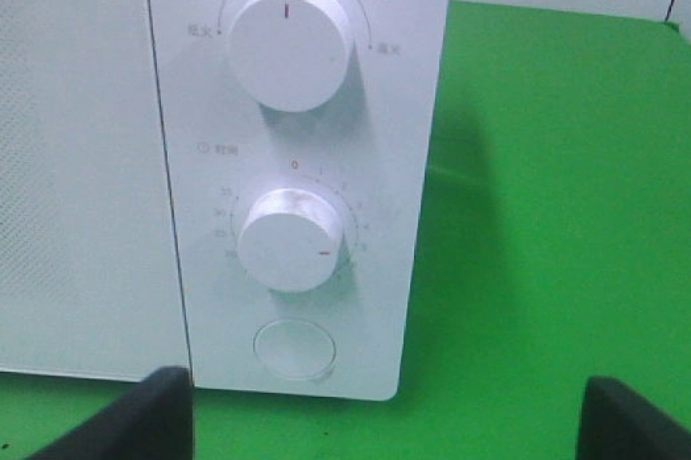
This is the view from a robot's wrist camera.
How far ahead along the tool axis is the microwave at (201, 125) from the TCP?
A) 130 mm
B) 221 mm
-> A) 130 mm
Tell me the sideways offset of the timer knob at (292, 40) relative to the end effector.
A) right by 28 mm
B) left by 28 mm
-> B) left by 28 mm
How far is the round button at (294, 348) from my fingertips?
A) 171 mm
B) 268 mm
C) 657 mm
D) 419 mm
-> A) 171 mm
